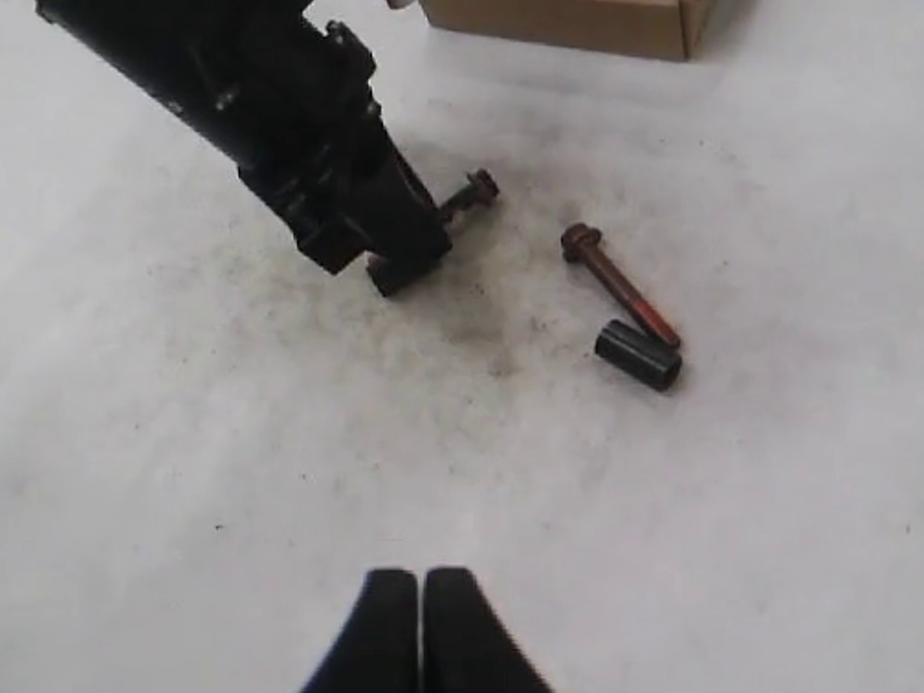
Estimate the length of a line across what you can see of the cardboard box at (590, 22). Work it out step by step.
Real size: about 15.1 cm
Edge pixels: (429, 22), (706, 22)
Size in pixels = 706 - 429 = 277 px
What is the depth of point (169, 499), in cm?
43.9
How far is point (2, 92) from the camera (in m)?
0.605
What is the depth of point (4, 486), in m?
0.474
